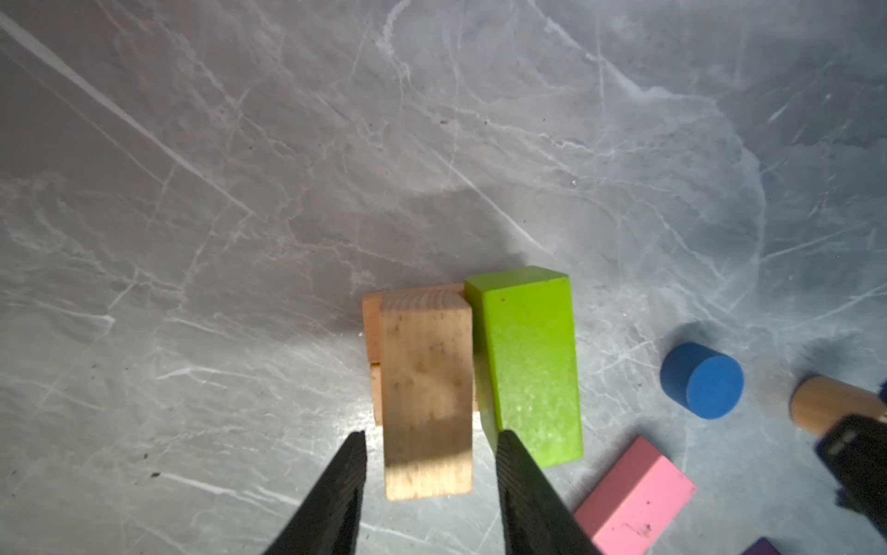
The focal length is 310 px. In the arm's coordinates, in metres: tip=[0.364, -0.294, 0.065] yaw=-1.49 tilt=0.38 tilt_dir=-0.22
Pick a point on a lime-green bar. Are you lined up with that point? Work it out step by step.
Lime-green bar: pixel (522, 301)
Going straight down, the gripper lands at: (427, 439)
Error right in the image ~ 0.029 m
Error up in the image ~ 0.041 m
Image right, in the arm's axes = (cos(yaw), sin(yaw)) = (cos(-1.49), sin(-1.49)) = (0.081, -0.997)
Image up, in the arm's axes = (-sin(yaw), cos(yaw)) = (0.997, 0.081)
Move = error right * image right + error up * image up = 0.029 * (0.081, -0.997) + 0.041 * (0.997, 0.081) = (0.043, -0.026) m
Target = tip + move = (0.364, -0.294) + (0.043, -0.026) = (0.407, -0.320) m
Length of the move = sqrt(0.043**2 + (-0.026)**2) = 0.050 m
Lined up (within 0.02 m)? 0.050 >= 0.02, so no
